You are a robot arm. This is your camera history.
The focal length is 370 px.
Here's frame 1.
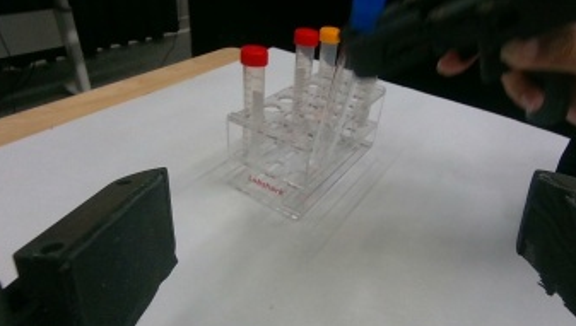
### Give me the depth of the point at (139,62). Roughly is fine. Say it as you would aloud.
two hundred twenty-two centimetres

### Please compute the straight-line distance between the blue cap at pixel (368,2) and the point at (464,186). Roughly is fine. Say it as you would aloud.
twenty-six centimetres

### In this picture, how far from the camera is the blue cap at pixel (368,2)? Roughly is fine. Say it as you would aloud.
eighteen centimetres

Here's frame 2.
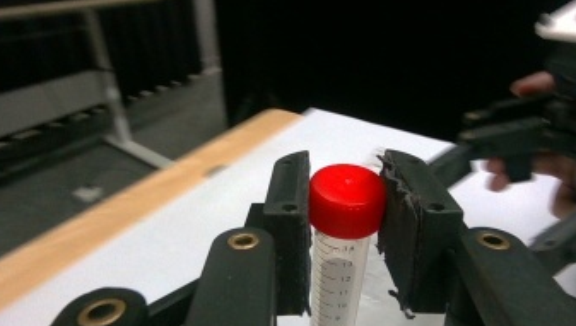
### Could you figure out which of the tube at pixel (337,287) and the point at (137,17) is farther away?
the point at (137,17)

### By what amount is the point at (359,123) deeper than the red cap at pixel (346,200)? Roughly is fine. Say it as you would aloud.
fifty-seven centimetres

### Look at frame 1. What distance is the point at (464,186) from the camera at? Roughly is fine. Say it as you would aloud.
thirty-seven centimetres

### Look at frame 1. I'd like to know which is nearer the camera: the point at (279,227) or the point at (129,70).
the point at (279,227)

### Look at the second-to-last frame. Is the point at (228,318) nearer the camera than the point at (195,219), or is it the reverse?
the point at (228,318)

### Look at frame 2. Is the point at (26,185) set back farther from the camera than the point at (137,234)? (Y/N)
Y

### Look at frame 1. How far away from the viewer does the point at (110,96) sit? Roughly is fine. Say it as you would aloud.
fifty-two centimetres

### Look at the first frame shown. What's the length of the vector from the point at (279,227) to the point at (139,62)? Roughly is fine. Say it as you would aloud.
two hundred nineteen centimetres

